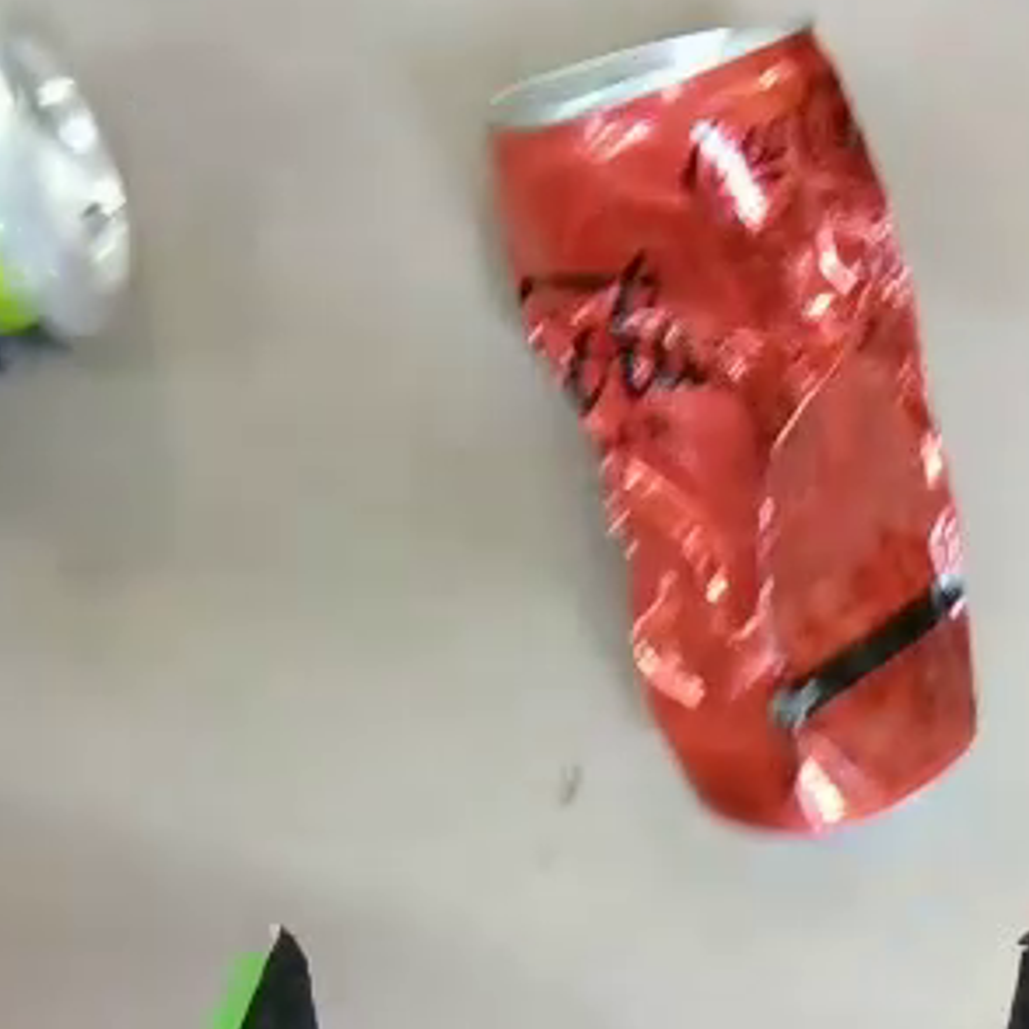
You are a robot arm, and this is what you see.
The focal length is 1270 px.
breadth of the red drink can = 52 mm.
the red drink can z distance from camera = 180 mm.
